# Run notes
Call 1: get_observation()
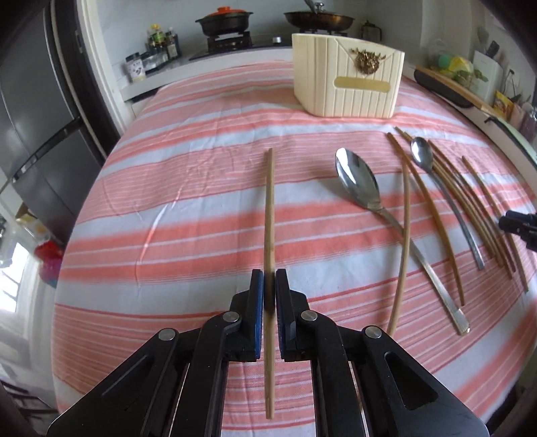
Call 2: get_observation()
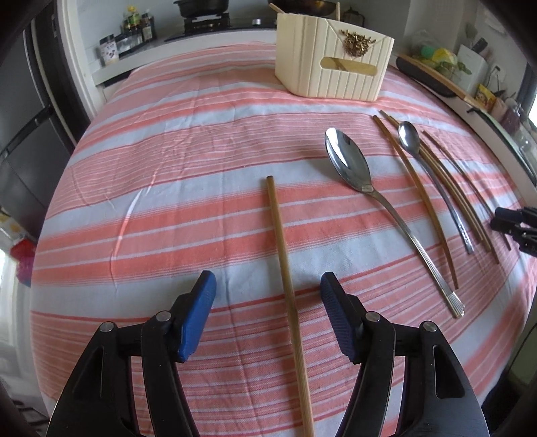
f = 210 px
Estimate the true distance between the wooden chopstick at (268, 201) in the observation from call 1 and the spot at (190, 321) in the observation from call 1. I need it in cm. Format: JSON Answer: {"result_cm": 11.2}
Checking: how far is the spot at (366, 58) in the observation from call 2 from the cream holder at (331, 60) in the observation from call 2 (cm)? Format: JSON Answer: {"result_cm": 5.6}
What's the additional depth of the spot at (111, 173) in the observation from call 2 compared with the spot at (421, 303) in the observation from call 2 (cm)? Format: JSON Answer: {"result_cm": 5.7}
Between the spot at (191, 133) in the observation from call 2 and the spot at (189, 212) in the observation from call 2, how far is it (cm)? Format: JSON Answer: {"result_cm": 10.3}
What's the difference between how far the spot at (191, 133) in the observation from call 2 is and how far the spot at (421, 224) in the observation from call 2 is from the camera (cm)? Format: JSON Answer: {"result_cm": 5.0}
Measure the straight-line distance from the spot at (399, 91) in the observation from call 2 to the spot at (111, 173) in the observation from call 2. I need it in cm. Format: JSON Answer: {"result_cm": 53.8}
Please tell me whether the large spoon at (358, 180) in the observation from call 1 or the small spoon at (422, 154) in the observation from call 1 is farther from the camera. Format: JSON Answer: {"result": "small spoon"}
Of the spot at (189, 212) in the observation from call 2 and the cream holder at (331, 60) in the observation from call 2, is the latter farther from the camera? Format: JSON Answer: {"result": true}
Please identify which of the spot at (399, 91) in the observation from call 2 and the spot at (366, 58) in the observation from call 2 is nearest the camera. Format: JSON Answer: {"result": "spot at (366, 58) in the observation from call 2"}
